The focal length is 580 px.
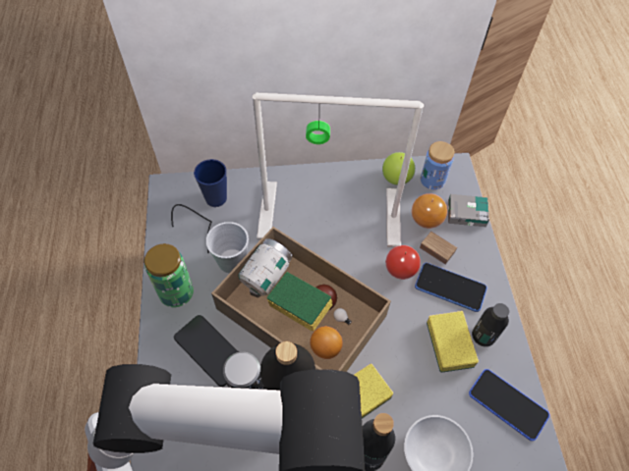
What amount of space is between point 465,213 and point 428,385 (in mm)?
412

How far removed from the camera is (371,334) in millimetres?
1162

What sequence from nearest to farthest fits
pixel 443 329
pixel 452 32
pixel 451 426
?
pixel 451 426 → pixel 443 329 → pixel 452 32

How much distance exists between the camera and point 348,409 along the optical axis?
59.9 centimetres

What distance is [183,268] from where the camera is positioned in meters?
1.13

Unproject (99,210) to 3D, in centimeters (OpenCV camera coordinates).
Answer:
(-77.5, -9.0, 208.5)

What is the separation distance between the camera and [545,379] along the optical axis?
1.78 meters

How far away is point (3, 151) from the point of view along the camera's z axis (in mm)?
2223

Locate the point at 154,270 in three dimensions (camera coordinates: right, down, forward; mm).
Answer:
(-304, 66, 1098)

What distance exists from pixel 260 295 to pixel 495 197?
4.039 feet

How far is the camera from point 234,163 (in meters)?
1.62

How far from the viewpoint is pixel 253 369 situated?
40.47 inches

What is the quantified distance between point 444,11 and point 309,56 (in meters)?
0.31

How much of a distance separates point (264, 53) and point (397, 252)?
21.19 inches

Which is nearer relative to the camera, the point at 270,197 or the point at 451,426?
the point at 451,426

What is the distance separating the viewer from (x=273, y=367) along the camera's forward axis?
34.48 inches

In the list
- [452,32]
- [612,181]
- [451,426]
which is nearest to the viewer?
[451,426]

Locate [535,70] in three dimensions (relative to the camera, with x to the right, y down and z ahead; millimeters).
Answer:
(958, -719, 2507)

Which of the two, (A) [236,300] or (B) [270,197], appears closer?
(A) [236,300]

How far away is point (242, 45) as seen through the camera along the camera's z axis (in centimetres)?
127.8

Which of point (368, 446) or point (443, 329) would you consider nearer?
point (368, 446)

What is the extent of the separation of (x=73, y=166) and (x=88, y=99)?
1.148 feet

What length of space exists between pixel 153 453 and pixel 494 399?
2.146 ft
